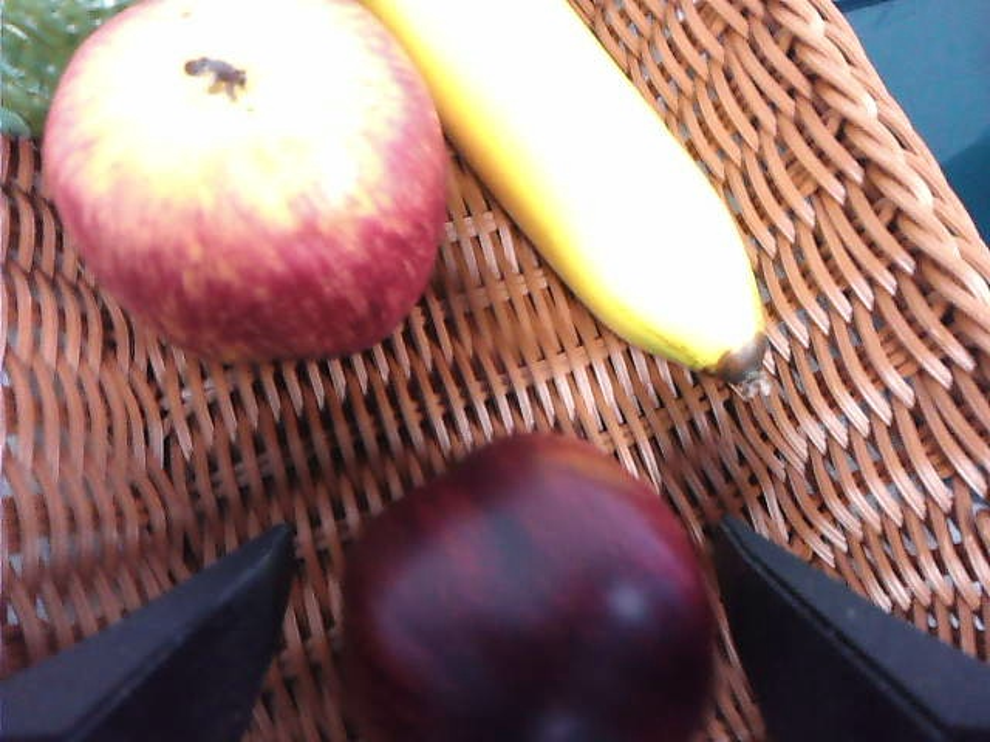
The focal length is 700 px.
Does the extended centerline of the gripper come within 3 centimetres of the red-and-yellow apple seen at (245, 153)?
No.

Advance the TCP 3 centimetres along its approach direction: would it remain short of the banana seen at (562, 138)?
Yes.

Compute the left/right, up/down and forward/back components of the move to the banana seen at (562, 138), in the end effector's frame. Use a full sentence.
The TCP reaches the banana seen at (562, 138) after a tool-frame translation of 1.1 centimetres to the right, 6.5 centimetres up and 4.9 centimetres forward.

